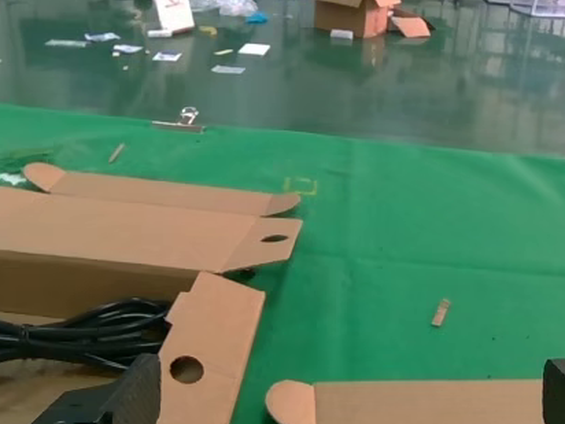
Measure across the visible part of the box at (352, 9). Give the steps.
Actual size ≈ 56.0 cm
Opposite edges: (315, 6), (387, 12)
Size in pixels = √((387 − 315)² + (12 − 6)²) = 72 px
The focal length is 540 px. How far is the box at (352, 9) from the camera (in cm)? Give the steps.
Distance from the camera = focal length × actual size ÷ size in pixels = 540 × 56.0 ÷ 72 = 420.0 cm
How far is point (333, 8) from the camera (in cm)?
420.2
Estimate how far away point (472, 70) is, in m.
3.57
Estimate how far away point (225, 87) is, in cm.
311.4
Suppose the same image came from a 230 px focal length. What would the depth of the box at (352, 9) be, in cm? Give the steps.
Distance from the camera = focal length × actual size ÷ size in pixels = 230 × 56.0 ÷ 72 = 178.9 cm
